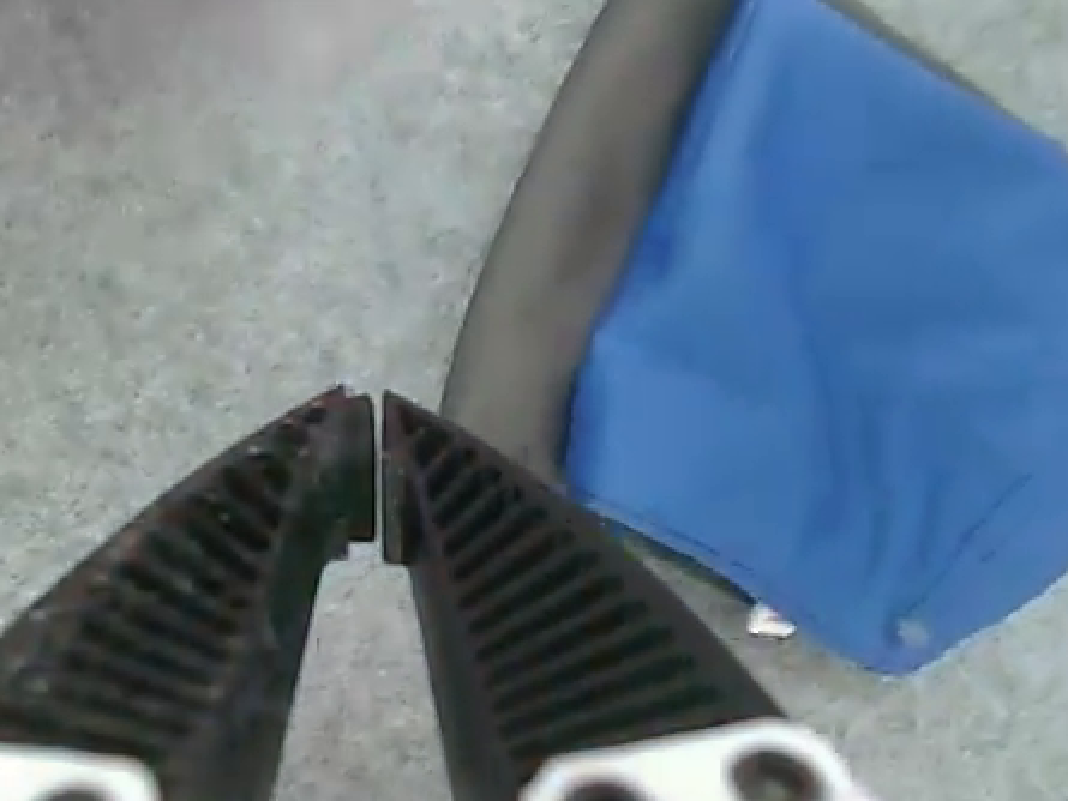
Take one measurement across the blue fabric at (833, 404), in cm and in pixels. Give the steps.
Real span ≈ 14.3 cm
Edges: (731, 578), (1005, 114)
Span in the image = sqrt((1005 - 731)^2 + (578 - 114)^2) = 539 px
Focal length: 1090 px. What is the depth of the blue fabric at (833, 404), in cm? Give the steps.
Depth = focal length * real span / span in the image = 1090 * 14.3 / 539 = 28.9 cm
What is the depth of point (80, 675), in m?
0.09
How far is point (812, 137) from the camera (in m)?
0.28
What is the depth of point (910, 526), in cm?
30.0
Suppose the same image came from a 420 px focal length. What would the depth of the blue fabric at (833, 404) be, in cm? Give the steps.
Depth = focal length * real span / span in the image = 420 * 14.3 / 539 = 11.1 cm
